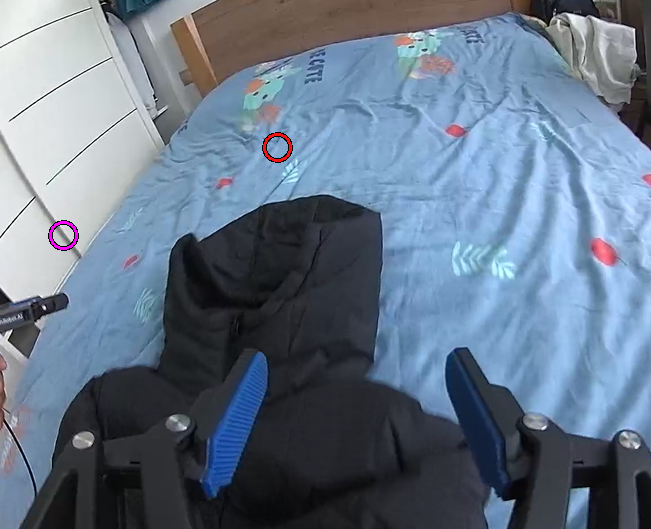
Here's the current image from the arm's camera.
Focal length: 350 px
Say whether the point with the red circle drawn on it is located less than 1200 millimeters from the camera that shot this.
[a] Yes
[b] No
[a] Yes
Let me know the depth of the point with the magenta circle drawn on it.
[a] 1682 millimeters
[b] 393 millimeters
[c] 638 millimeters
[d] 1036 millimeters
[d] 1036 millimeters
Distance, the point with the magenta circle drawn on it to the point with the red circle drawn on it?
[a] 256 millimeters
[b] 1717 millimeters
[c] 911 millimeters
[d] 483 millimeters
[c] 911 millimeters
